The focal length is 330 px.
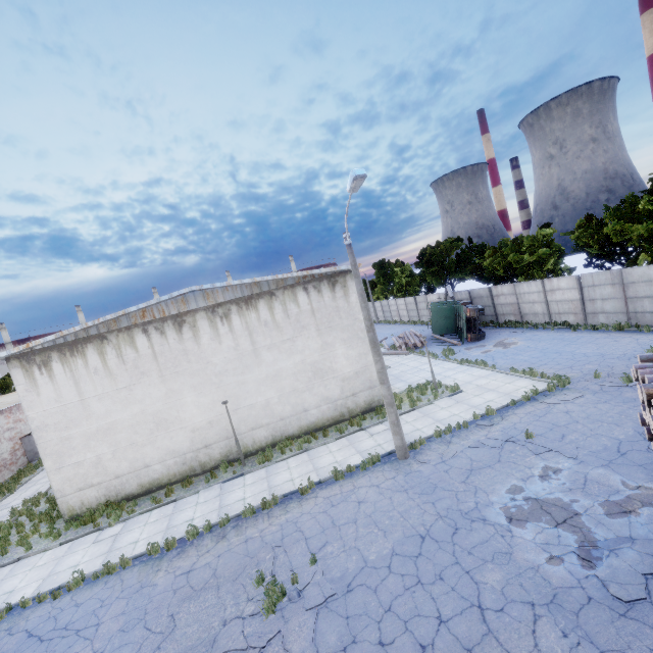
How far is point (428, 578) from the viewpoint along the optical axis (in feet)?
24.9

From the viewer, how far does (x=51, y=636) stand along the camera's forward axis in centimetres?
885

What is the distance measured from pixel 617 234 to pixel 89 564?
3470 cm

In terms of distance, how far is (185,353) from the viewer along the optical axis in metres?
15.9

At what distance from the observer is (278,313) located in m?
17.0

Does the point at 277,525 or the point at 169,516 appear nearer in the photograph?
the point at 277,525

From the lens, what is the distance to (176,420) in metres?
15.9

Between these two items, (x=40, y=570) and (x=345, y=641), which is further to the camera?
(x=40, y=570)

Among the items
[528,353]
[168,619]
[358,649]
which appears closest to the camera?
[358,649]

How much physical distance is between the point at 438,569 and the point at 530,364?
49.2 ft

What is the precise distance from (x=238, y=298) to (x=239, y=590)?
11.7 metres

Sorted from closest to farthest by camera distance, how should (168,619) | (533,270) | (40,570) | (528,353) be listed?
(168,619) → (40,570) → (528,353) → (533,270)

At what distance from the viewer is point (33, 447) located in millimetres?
27031

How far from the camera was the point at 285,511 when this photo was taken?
11.5 meters

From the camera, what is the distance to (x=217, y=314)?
16250mm

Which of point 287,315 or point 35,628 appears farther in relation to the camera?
point 287,315

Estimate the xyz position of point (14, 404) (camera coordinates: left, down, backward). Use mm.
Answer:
(25851, 6473, -27078)

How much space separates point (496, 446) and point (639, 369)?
5892 mm

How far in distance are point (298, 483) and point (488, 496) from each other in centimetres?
697

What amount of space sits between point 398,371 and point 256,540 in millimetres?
16596

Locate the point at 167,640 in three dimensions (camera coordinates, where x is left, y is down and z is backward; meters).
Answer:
(3.79, 7.50, -7.80)

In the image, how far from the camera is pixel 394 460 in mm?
12852

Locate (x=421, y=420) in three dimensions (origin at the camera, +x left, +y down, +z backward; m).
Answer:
(-4.57, 4.52, -15.62)
